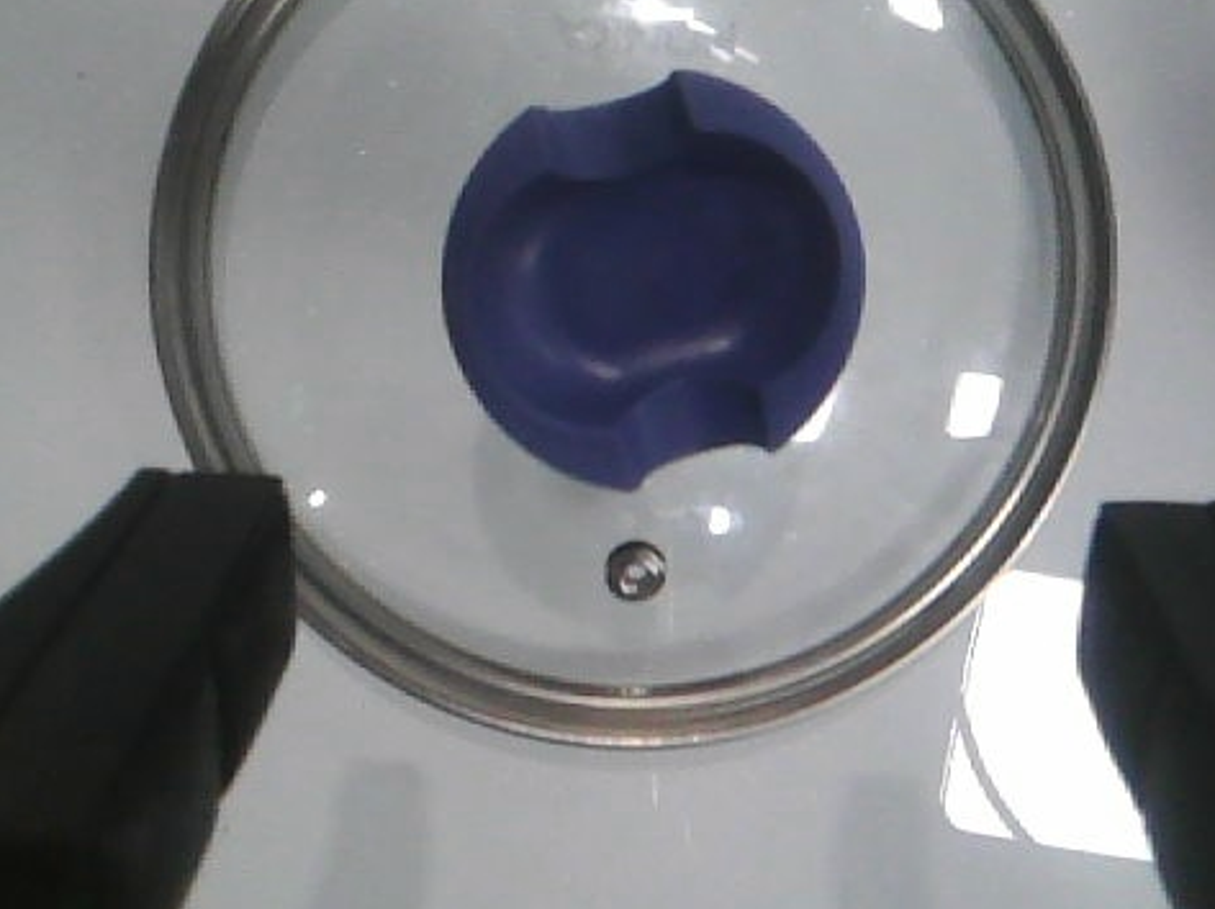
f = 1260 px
the dark blue knob @ x=656, y=255 est. width	6.1 centimetres
depth to the dark blue knob @ x=656, y=255	19.1 centimetres
